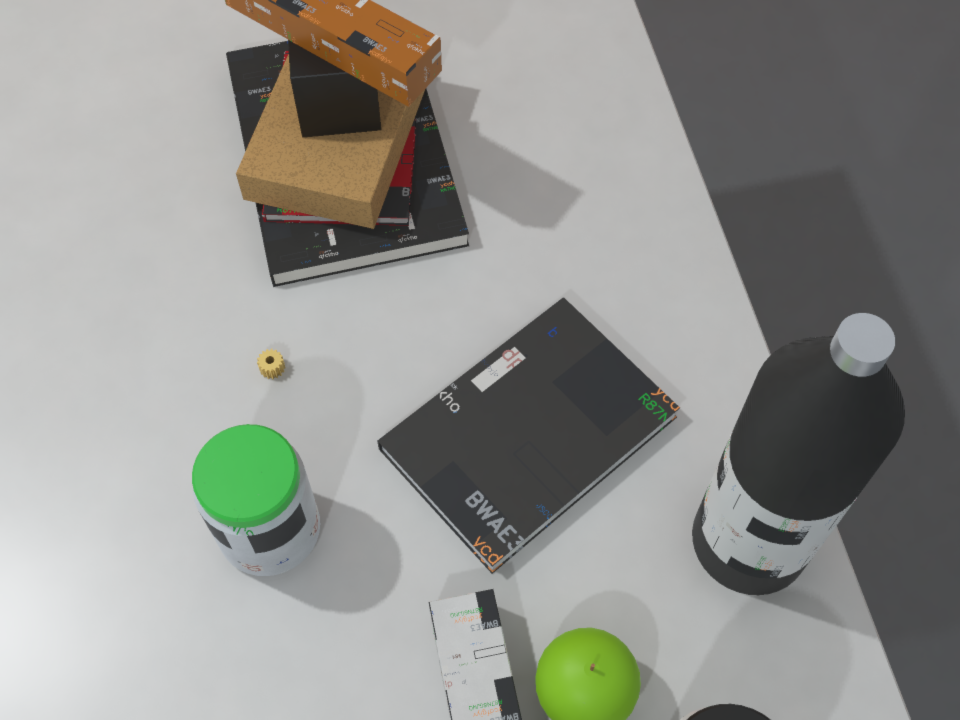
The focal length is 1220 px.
From where the picture was taken, the book at pixel [527, 432] is about 94.0 cm away.
The image puts the bottle at pixel [799, 455] at a depth of 69.3 cm.
The depth of the surface at [787, 26] is 214.3 cm.
The surface at [249, 570] lies at roughly 89.0 cm from the camera.
The jar at pixel [256, 499] and the gear at pixel [271, 364] are 18.3 cm apart.
The distance of the bottle at pixel [799, 455] from the surface at [558, 478] is about 26.2 cm.
